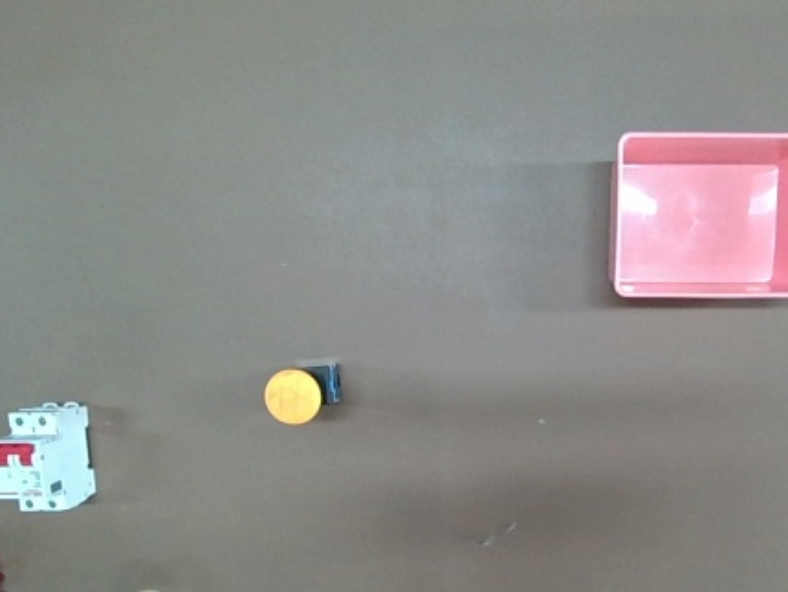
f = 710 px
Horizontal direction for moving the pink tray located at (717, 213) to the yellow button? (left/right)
Left
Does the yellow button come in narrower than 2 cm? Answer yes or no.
No
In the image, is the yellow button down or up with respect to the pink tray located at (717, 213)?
Down
